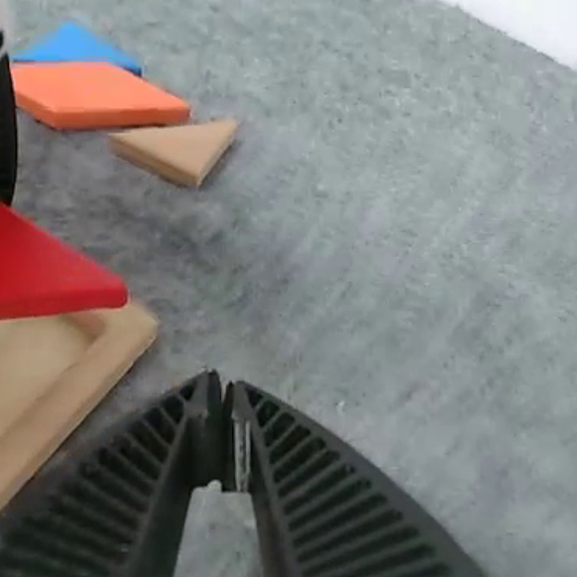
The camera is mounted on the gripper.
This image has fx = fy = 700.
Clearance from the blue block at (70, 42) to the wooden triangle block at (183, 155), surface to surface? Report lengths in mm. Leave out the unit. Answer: 31
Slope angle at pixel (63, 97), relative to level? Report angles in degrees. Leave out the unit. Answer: 3
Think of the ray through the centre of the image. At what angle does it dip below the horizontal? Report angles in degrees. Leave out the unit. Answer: 51
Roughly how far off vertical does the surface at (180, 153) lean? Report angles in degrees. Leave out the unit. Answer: 87
